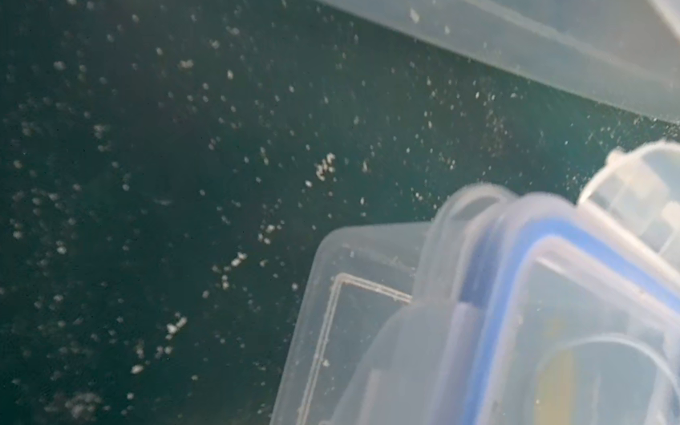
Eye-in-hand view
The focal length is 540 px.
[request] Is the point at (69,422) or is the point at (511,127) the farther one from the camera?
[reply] The point at (511,127).
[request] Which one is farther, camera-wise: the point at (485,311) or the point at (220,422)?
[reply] The point at (220,422).
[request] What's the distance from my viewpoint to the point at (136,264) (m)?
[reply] About 0.097m.
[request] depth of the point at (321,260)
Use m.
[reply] About 0.117m.
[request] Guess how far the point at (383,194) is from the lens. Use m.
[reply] About 0.125m.
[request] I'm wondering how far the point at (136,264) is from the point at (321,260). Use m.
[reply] About 0.036m.
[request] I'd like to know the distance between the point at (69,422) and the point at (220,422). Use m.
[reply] About 0.026m.
